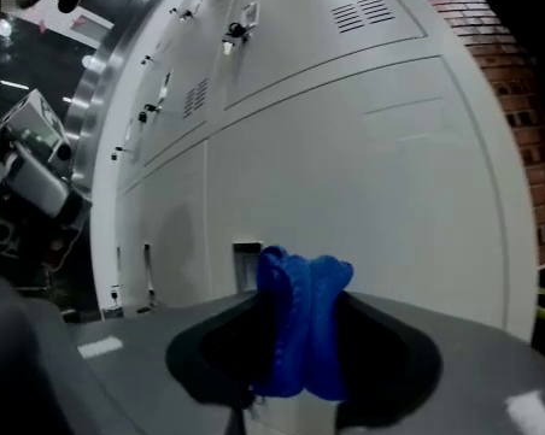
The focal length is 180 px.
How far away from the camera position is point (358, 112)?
0.426 feet

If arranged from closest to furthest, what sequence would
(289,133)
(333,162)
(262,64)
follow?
1. (333,162)
2. (289,133)
3. (262,64)

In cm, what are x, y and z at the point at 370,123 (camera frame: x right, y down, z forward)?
(8.0, -7.8, 12.5)

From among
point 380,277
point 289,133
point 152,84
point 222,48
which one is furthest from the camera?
point 152,84

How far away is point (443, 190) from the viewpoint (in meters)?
0.094

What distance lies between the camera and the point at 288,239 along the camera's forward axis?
16.6 cm

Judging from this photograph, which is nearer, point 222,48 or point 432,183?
point 432,183

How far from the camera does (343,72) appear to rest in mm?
137

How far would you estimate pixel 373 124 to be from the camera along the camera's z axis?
12.3 cm

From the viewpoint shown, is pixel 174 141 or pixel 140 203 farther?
pixel 140 203

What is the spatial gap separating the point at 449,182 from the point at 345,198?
81 millimetres

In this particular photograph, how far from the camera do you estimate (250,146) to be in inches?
7.77

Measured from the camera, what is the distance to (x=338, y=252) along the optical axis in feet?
0.459

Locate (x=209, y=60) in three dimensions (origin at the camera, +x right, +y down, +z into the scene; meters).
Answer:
(-0.133, -0.296, 0.277)

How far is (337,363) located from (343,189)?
11.9cm

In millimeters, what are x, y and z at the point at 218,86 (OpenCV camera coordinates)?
(-91, -204, 246)

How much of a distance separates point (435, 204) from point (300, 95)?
0.161 m

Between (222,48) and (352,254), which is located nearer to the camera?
(352,254)

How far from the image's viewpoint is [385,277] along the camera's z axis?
0.387 ft

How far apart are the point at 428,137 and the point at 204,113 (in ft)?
0.973

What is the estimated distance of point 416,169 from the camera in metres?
0.105

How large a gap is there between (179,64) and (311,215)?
0.530 m

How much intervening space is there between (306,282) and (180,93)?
436mm
